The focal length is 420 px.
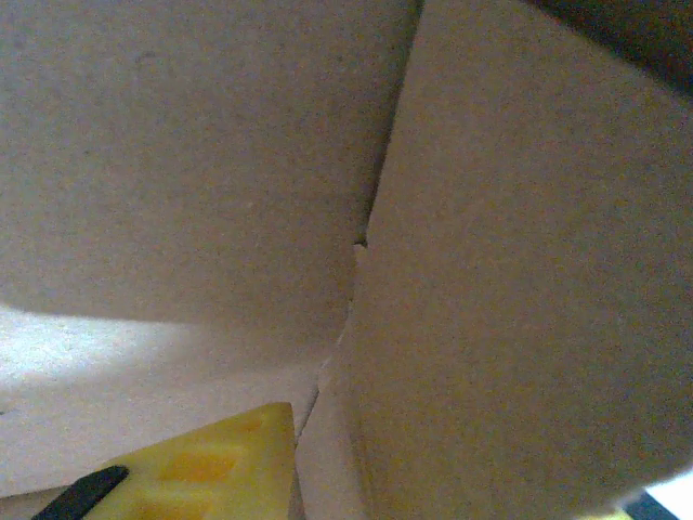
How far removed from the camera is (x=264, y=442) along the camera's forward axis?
0.237 feet

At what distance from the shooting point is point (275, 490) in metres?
0.073

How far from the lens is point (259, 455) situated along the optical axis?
0.068m

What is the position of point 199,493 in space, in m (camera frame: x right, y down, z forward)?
(-0.021, 0.033, 0.059)

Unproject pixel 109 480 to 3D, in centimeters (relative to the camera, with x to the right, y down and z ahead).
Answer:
(-3.5, 3.2, 6.1)

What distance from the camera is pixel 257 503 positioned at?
61 mm

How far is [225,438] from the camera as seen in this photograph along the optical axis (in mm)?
74

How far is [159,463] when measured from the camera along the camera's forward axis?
0.066m

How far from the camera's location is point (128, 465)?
66 millimetres

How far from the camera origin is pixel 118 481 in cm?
6.1

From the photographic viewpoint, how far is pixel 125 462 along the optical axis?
67mm
